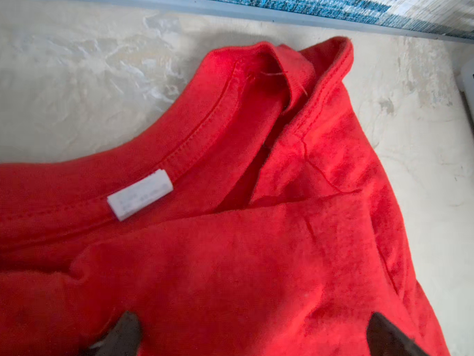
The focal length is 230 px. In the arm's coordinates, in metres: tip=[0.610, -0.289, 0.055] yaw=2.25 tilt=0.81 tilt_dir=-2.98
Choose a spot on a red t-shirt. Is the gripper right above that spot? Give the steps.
Red t-shirt: pixel (253, 269)
Where the gripper would land: (224, 307)
Error right in the image ≈ 0.009 m
Error up in the image ≈ 0.019 m
Image right, in the arm's axes = (cos(yaw), sin(yaw)) = (cos(2.25), sin(2.25)) = (-0.628, 0.778)
Image up, in the arm's axes = (-sin(yaw), cos(yaw)) = (-0.778, -0.628)
Move = error right × image right + error up × image up = 0.009 × (-0.628, 0.778) + 0.019 × (-0.778, -0.628) = (-0.020, -0.005) m
New position = tip + move = (0.610, -0.289) + (-0.020, -0.005) = (0.590, -0.294) m
Distance to move = √((-0.020)² + (-0.005)²) = 0.021 m
Lined up (within 0.02 m)? 0.021 ≥ 0.02, so no
